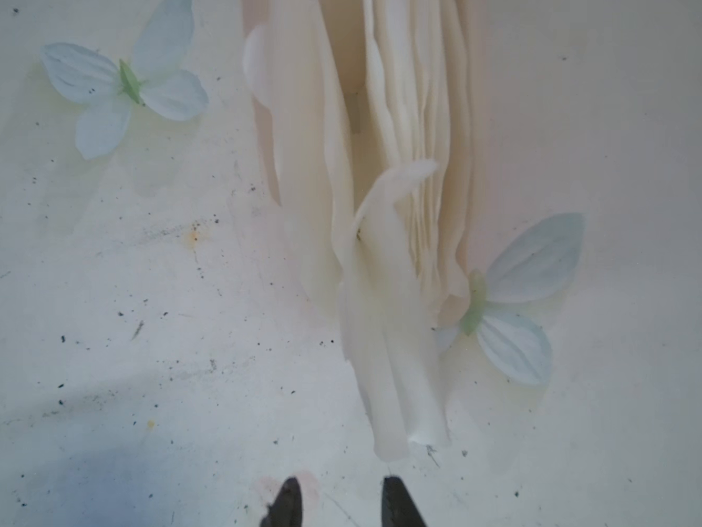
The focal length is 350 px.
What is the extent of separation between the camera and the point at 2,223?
0.219m

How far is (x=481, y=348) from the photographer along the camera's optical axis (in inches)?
7.22

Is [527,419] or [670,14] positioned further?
[670,14]

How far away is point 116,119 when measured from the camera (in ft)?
0.737

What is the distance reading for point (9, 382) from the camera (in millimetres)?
200

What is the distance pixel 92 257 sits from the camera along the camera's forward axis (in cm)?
21.0

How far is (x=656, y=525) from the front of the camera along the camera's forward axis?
0.163m

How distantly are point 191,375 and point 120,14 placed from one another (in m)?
0.222

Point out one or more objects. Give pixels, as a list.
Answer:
- coffee filter (384, 355)

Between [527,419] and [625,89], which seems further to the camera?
[625,89]

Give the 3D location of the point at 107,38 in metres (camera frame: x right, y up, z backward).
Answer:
(-0.157, 0.134, -0.236)

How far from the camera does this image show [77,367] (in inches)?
7.81

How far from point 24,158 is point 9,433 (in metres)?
0.159

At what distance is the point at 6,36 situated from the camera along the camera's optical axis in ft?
0.797

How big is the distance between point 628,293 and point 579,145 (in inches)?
3.03

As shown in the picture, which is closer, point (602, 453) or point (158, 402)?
point (602, 453)

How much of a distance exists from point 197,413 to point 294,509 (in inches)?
5.39

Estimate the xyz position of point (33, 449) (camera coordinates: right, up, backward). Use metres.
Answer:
(-0.185, -0.101, -0.192)
